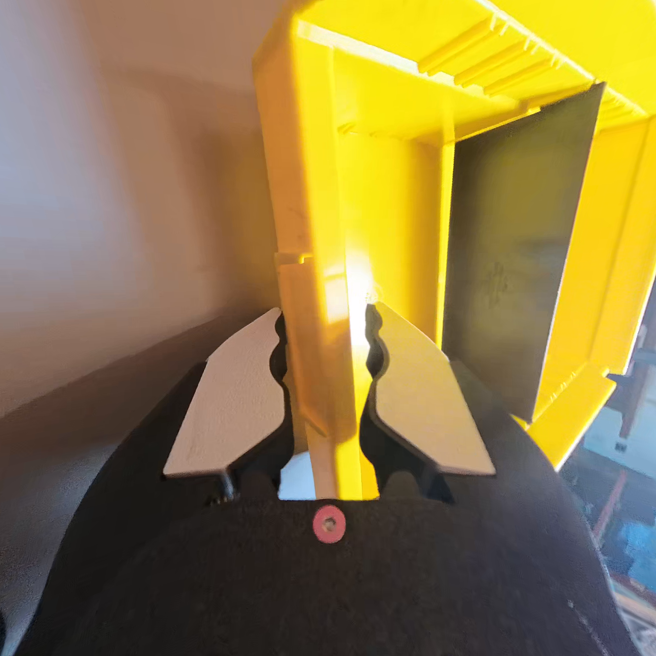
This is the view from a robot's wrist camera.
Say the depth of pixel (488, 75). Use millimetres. Roughly 120 millimeters from the viewpoint.
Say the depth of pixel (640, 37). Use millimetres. Roughly 111 millimeters from the viewpoint.
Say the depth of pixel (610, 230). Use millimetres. Roughly 260 millimeters from the viewpoint.
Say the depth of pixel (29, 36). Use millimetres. Roughly 82 millimeters from the viewpoint.
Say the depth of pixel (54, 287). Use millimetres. Roughly 97 millimeters from the viewpoint.
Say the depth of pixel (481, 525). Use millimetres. Roughly 49 millimeters from the viewpoint.
